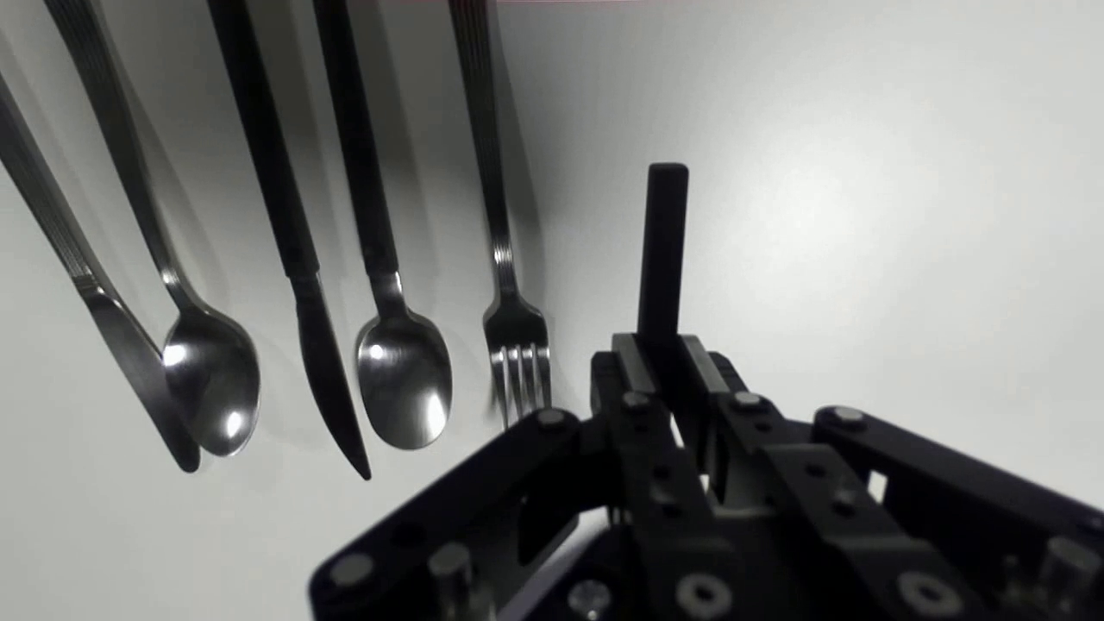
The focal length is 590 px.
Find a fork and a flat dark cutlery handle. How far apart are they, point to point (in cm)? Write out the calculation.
Fork: pixel (492, 180), depth ~ 22.7 cm
Flat dark cutlery handle: pixel (664, 246), depth ~ 15.7 cm
Offset in the image plane ~ 6.1 cm
Depth offset = 22.7 - 15.7 = 7.0 cm
Total distance = sqrt(offset in the image plane**2 + depth offset**2) = sqrt(6.1**2 + 7.0**2) = 9.3 cm
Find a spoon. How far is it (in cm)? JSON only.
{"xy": [404, 379], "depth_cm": 24.6}
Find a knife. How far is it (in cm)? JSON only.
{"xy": [272, 190], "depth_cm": 22.5}
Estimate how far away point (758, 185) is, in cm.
22.9
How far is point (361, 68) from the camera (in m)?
0.211
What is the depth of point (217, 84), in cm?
21.3
